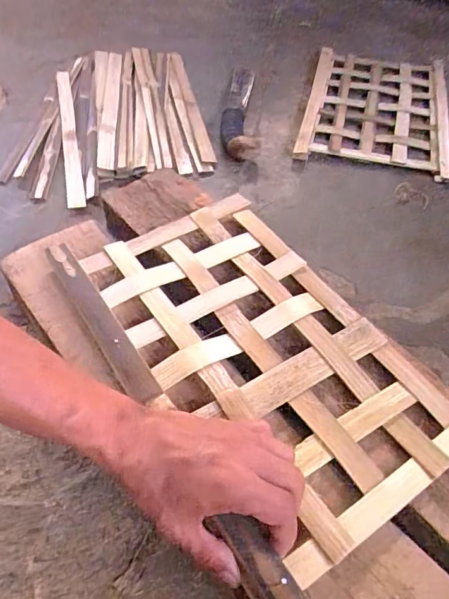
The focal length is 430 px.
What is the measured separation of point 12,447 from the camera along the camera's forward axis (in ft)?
1.289

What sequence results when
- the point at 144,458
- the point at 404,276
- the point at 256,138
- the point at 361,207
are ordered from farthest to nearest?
the point at 256,138 > the point at 361,207 > the point at 404,276 > the point at 144,458

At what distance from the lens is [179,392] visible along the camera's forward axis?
36.0cm

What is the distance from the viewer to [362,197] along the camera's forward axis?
600 mm

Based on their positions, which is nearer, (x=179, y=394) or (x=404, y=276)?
(x=179, y=394)

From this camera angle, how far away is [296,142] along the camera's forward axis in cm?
66.4

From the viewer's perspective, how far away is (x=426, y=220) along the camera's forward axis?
0.565 meters

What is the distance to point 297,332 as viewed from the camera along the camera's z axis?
15.46 inches

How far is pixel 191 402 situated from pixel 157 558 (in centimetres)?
12.3

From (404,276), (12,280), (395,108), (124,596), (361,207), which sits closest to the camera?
(124,596)

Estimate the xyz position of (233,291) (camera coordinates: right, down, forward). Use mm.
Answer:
(9, -7, 423)

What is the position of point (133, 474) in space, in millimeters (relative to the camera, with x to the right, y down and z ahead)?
(-57, 110, 265)

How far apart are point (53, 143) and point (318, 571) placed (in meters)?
0.703

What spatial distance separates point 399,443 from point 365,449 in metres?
0.028

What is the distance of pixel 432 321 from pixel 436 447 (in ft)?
0.577

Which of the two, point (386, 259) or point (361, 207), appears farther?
point (361, 207)

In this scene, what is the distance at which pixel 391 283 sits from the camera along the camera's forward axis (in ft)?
1.658

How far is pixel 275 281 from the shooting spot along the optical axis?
433mm

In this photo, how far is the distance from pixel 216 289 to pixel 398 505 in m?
0.236

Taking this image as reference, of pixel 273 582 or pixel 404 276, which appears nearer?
pixel 273 582

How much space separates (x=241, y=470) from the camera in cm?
25.9

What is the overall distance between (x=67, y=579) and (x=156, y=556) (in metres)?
0.068

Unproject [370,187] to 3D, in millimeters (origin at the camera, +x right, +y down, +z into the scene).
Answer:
(201, -153, 608)
